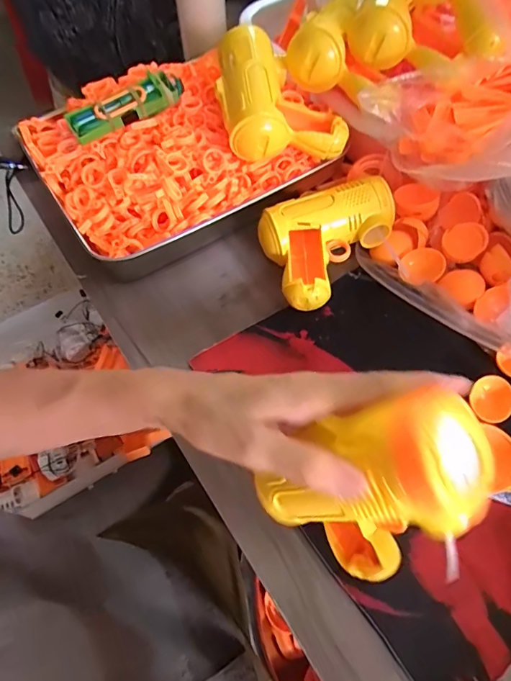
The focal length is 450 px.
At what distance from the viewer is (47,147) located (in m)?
0.472

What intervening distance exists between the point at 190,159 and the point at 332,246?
167 millimetres

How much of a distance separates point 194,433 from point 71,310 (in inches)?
20.82

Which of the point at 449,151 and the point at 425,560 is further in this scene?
the point at 449,151

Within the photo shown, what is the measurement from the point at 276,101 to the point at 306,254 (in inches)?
5.86

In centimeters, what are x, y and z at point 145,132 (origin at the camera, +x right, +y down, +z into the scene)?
(-11.4, -21.4, 46.5)

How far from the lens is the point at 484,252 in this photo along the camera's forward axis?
0.442 metres

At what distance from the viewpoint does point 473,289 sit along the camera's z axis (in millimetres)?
431

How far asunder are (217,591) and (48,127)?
52.3 centimetres

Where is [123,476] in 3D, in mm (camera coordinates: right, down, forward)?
(-191, 196, 653)

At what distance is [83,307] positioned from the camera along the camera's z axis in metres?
0.705

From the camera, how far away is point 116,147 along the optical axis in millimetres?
462

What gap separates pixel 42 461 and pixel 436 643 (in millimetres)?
485

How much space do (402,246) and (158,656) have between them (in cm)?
40.8

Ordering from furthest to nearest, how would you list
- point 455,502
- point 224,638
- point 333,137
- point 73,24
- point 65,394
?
point 73,24 → point 333,137 → point 224,638 → point 65,394 → point 455,502

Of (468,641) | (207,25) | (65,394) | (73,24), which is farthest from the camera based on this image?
(73,24)

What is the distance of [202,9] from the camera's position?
518mm

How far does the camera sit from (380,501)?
21.8 cm

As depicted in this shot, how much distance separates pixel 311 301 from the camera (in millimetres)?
409

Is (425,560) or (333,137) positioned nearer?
(425,560)

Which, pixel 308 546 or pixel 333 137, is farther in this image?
pixel 333 137

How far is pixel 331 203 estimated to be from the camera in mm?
436

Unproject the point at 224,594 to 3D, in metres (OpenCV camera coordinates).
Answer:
(-0.031, 0.257, 0.458)
